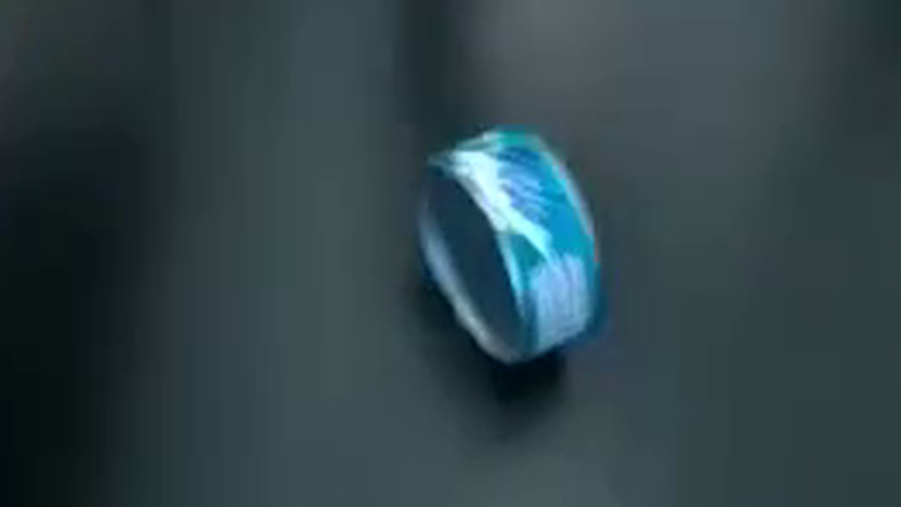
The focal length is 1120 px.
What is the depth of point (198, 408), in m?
0.42
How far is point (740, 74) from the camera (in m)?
0.54
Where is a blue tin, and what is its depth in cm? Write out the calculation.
Location: (512, 246)
Endpoints: (468, 138), (554, 352)
Apparent size = sqrt((554 - 468)^2 + (352 - 138)^2) = 231 px
Real size: about 8.5 cm
Distance from the camera = focal length * real size / apparent size = 1120 * 8.5 / 231 = 41.2 cm
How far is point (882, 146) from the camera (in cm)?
53.2
